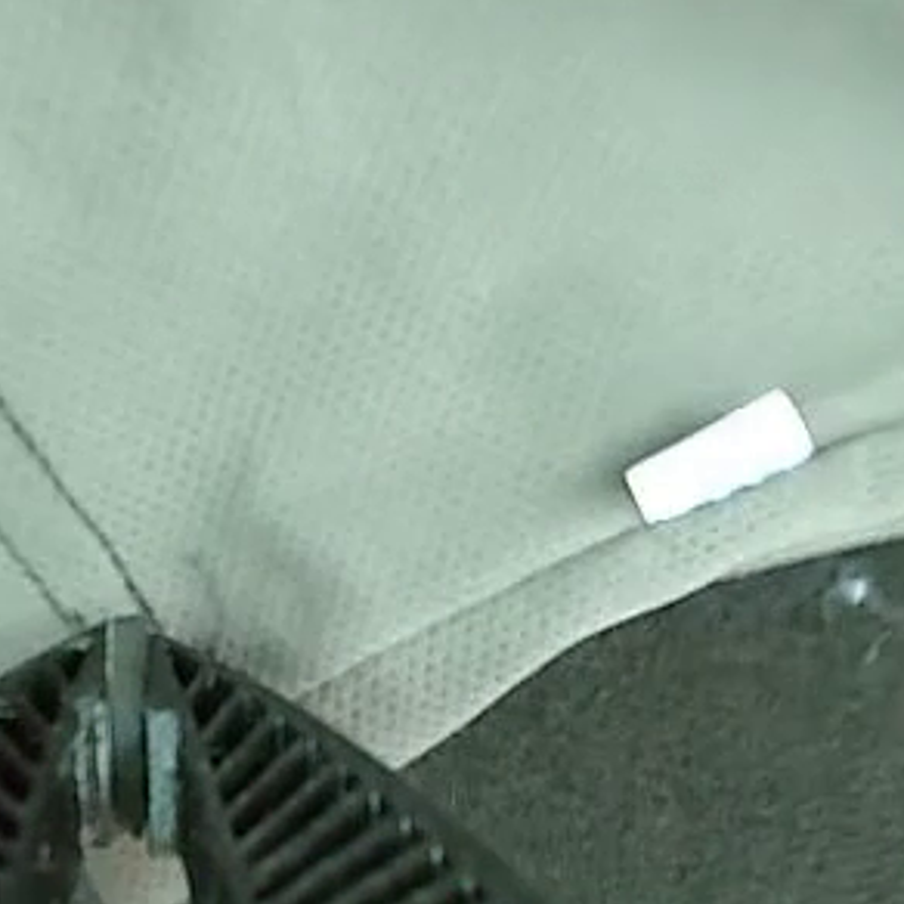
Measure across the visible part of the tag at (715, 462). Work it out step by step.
Real span: about 1.9 cm
Edge pixels: (634, 503), (803, 418)
Span in pixels = sqrt((803 - 634)^2 + (503 - 418)^2) = 189 px
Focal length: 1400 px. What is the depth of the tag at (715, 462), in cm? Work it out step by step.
Distance = focal length * real span / span in pixels = 1400 * 1.9 / 189 = 14.1 cm
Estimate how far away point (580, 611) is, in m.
0.144
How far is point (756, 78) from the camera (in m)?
0.131
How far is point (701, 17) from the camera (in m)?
0.128
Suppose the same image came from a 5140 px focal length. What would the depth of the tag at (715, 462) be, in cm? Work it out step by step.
Distance = focal length * real span / span in pixels = 5140 * 1.9 / 189 = 51.7 cm
